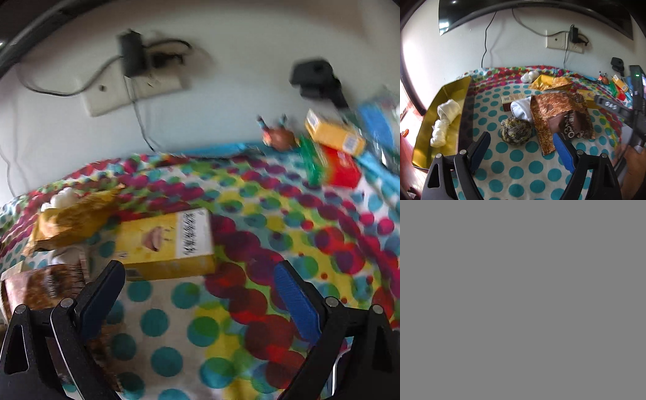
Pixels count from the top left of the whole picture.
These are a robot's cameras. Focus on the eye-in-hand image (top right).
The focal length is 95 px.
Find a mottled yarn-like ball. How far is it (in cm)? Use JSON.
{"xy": [516, 130], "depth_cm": 14.1}
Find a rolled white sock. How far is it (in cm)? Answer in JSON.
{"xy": [521, 109], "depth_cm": 18.6}
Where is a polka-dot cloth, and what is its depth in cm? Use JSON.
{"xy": [523, 169], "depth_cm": 13.4}
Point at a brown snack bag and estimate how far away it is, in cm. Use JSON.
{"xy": [561, 117], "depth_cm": 15.3}
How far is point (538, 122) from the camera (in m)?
0.17
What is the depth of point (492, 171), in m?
0.13
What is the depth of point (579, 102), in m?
0.18
